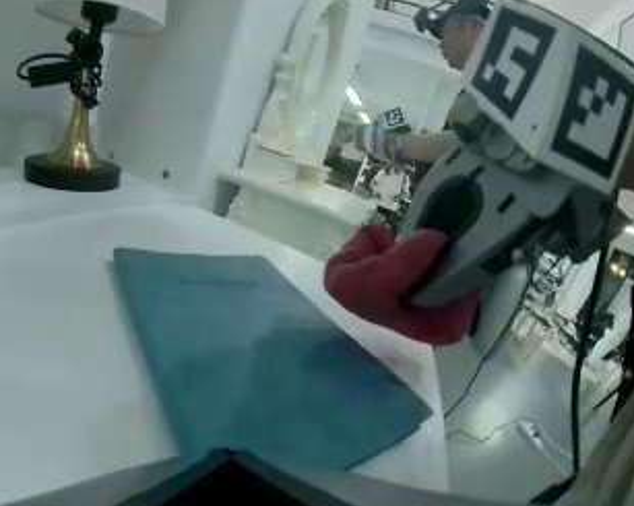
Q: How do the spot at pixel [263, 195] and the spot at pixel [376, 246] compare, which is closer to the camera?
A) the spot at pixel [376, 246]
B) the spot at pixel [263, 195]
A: A
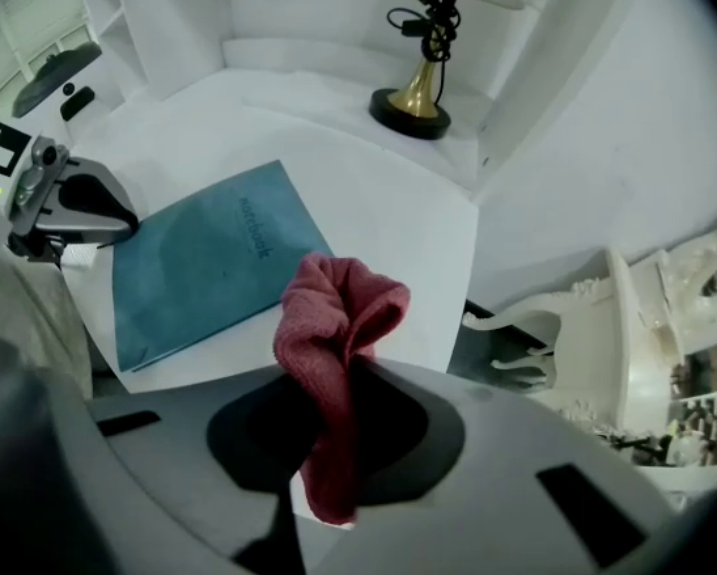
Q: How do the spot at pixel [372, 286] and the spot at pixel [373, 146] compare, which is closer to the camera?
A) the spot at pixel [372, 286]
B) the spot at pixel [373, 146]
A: A
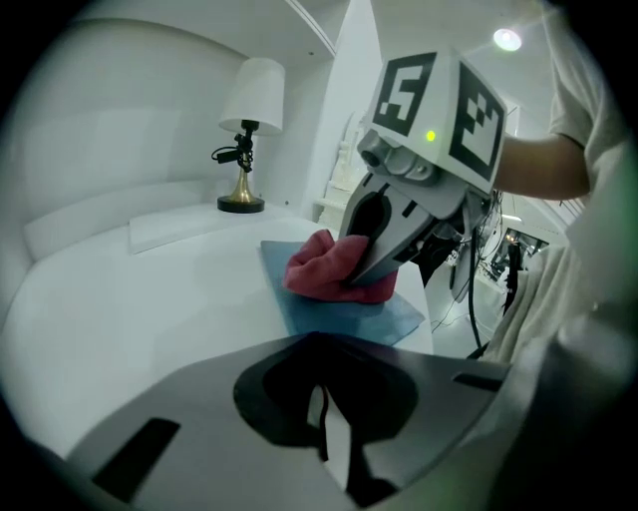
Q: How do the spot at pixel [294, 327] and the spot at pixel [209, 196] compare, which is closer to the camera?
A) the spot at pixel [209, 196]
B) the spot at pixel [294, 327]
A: B
